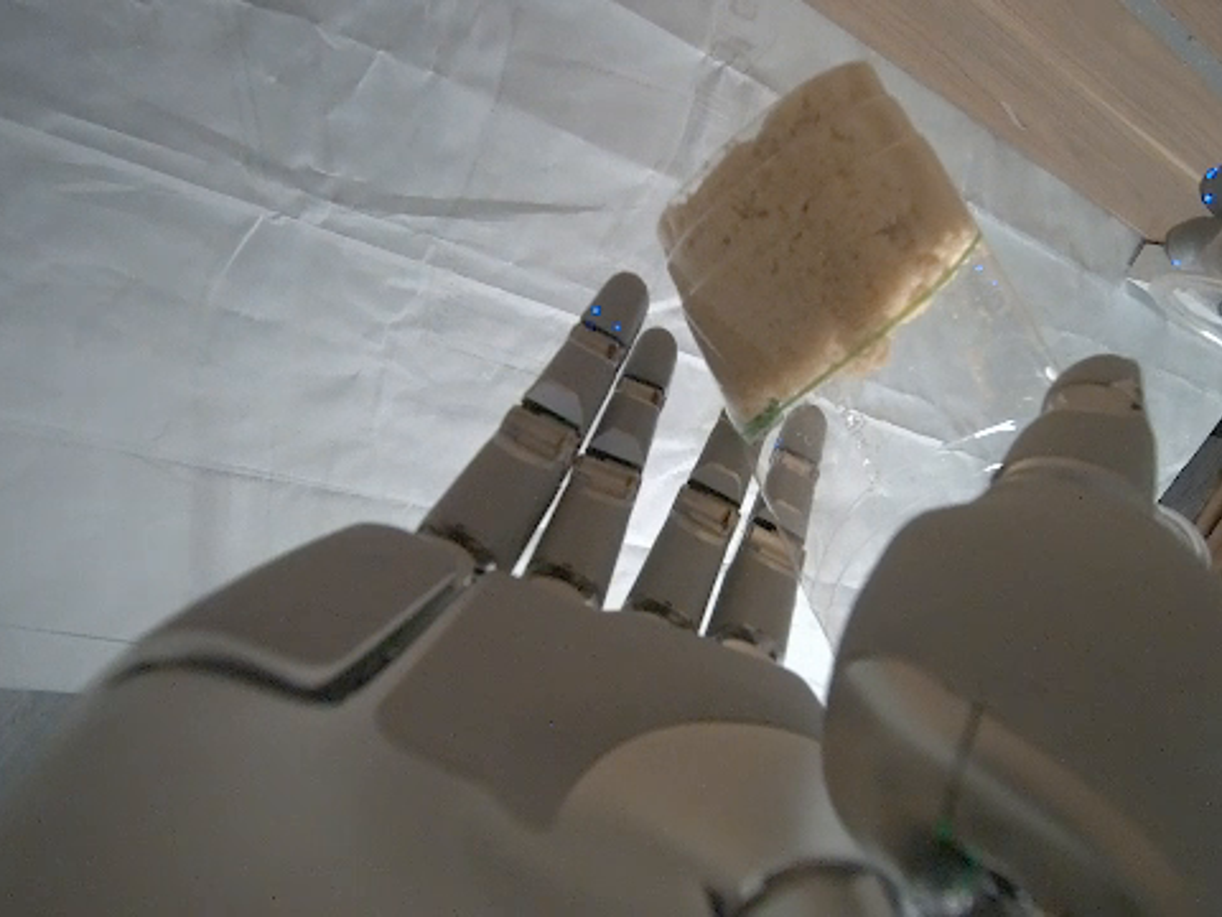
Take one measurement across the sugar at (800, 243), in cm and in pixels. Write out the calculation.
Actual size ≈ 4.7 cm
Edges: (730, 149), (876, 344)
Size in pixels = √((876 − 730)² + (344 − 149)²) = 244 px
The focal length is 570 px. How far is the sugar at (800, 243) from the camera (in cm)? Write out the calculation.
Distance from the camera = focal length × actual size ÷ size in pixels = 570 × 4.7 ÷ 244 = 11.0 cm
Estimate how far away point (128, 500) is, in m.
0.56
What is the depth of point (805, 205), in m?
0.11
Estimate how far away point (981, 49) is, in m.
0.46
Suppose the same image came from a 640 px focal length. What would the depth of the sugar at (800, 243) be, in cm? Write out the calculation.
Distance from the camera = focal length × actual size ÷ size in pixels = 640 × 4.7 ÷ 244 = 12.3 cm
